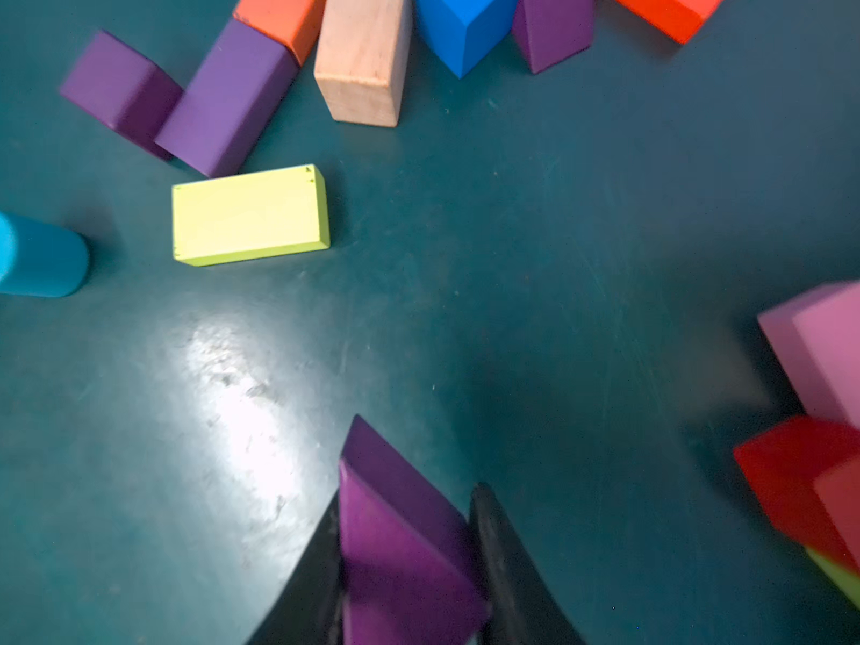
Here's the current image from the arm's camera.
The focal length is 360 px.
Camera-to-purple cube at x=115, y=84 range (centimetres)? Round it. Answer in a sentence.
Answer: The purple cube at x=115, y=84 sits 14 cm from the camera.
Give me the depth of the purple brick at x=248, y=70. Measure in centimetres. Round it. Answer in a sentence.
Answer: The depth of the purple brick at x=248, y=70 is 15 cm.
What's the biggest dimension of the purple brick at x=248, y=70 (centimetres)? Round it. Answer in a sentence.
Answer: The longest measurement of the purple brick at x=248, y=70 is around 6 cm.
